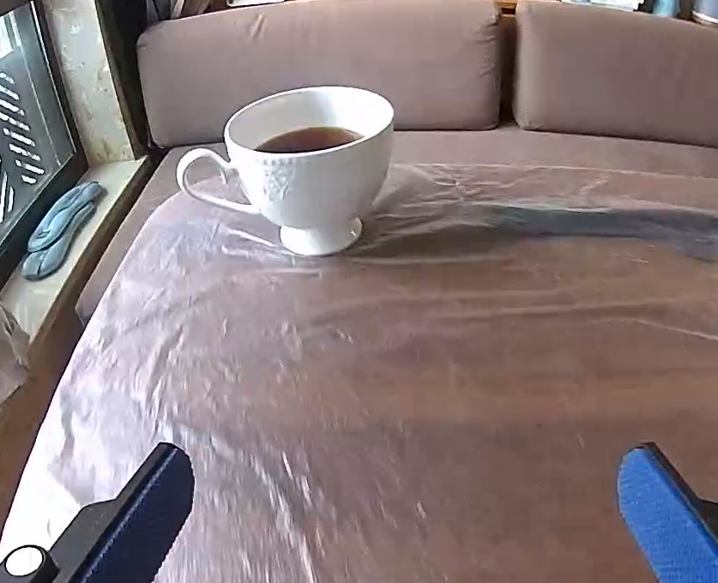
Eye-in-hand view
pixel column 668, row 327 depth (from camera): 22.3 centimetres.
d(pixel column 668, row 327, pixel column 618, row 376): 4.6 centimetres.
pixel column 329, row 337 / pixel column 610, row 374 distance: 12.5 centimetres.
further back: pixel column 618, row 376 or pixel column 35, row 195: Pixel column 35, row 195.
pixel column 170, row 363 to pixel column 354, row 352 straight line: 8.5 centimetres.
